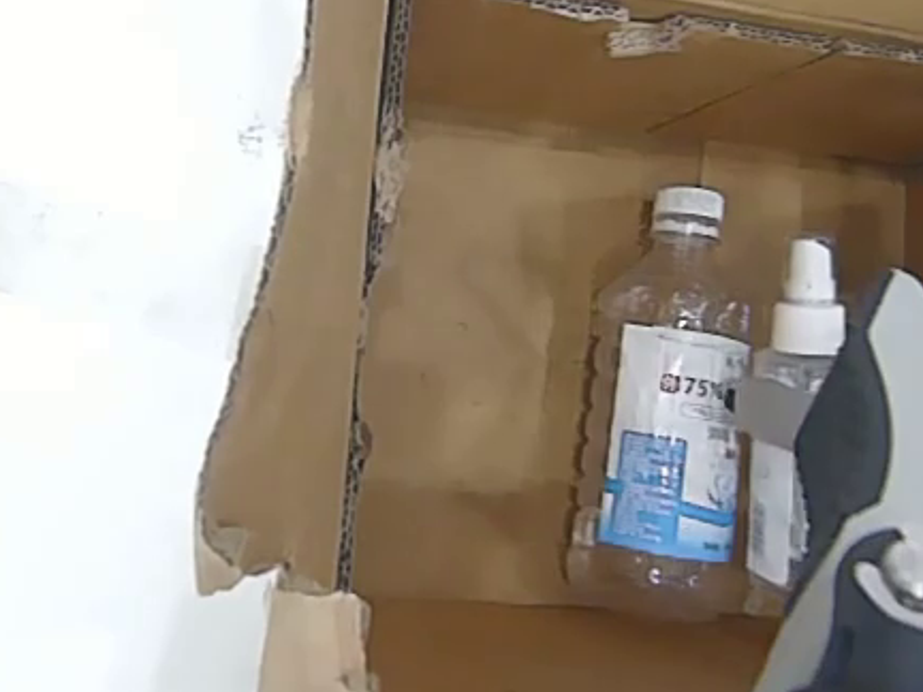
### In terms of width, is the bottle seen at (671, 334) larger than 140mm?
nope

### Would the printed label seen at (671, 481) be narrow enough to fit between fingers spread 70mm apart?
yep

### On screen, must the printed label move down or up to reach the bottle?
up

